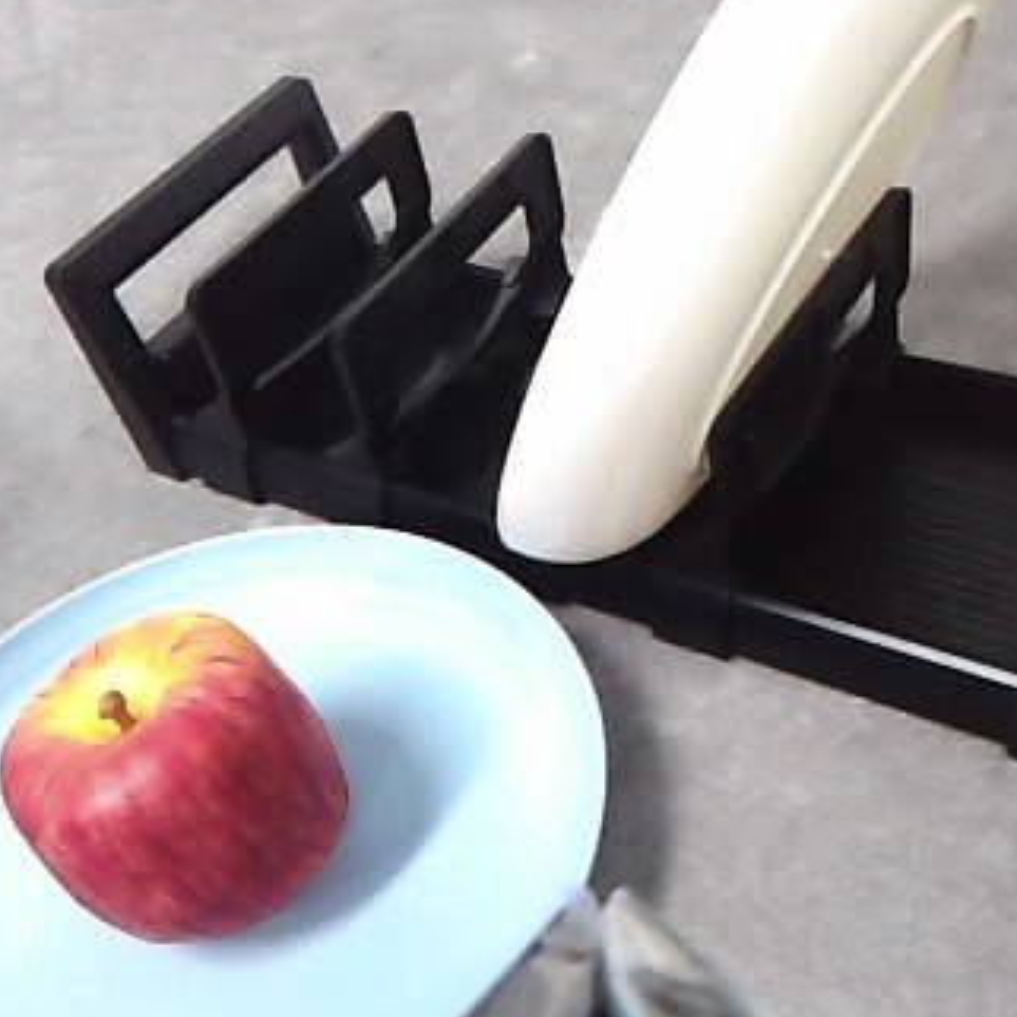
The plate at x=451, y=701 and the apple at x=175, y=777 are 9 cm apart.
Of the plate and the apple, the one in front from the camera's view is the apple.
The apple has a width of 7 cm.
